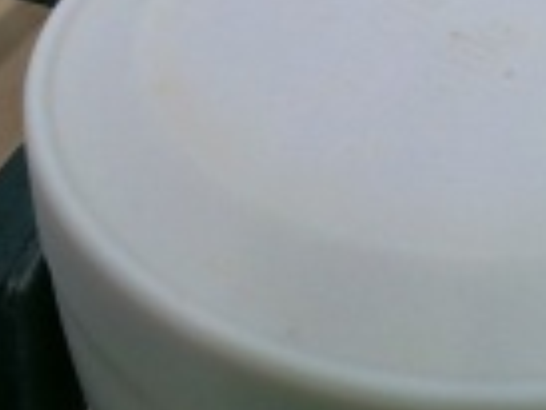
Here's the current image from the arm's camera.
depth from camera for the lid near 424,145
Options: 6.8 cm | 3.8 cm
6.8 cm

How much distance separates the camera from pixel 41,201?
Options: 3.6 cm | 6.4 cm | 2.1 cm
6.4 cm

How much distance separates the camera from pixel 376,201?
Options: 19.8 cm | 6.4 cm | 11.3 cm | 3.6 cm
6.4 cm

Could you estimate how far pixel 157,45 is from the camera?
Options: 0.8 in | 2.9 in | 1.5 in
2.9 in

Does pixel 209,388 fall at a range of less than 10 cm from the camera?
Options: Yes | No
Yes

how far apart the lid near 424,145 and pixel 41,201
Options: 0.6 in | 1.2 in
1.2 in

